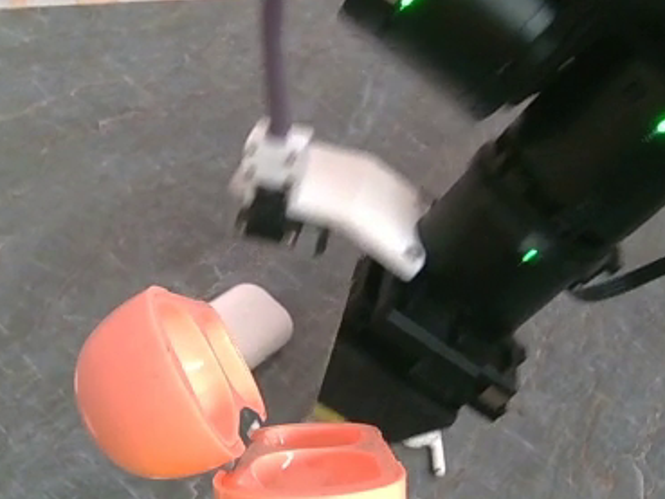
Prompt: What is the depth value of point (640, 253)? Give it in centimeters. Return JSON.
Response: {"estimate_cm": 61.5}

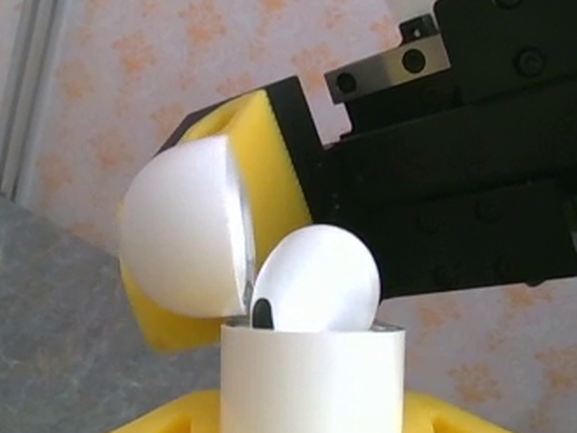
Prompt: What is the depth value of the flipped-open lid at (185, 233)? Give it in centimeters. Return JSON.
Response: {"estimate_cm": 9.1}

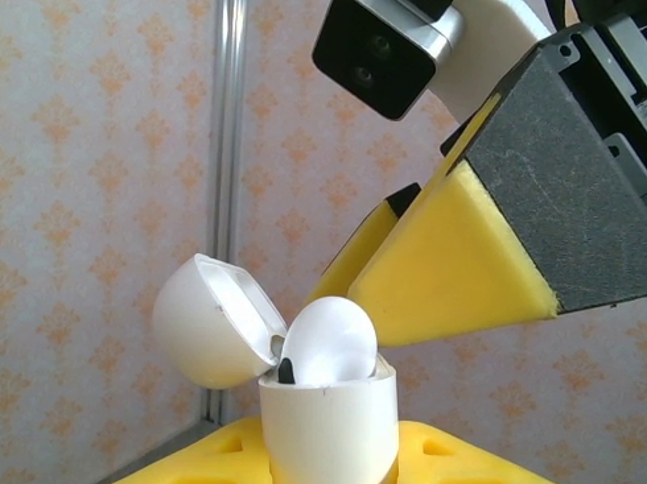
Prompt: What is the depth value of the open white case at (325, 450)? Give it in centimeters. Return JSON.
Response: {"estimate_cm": 7.0}

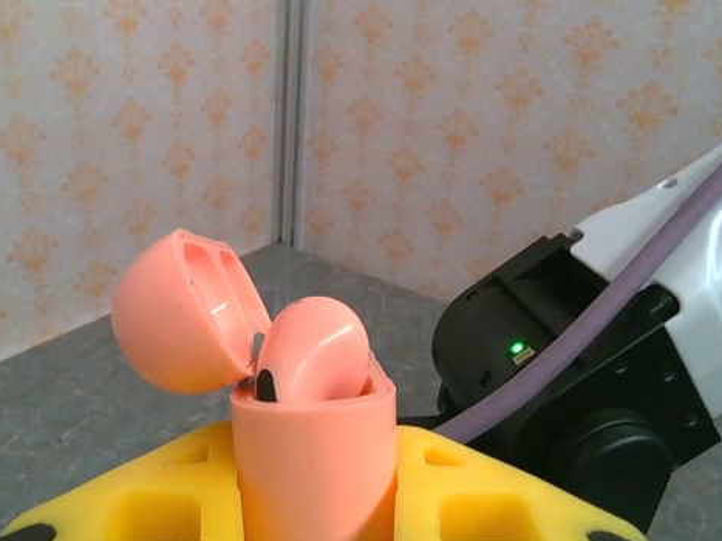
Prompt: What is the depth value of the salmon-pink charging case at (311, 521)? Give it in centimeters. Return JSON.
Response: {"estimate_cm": 7.3}

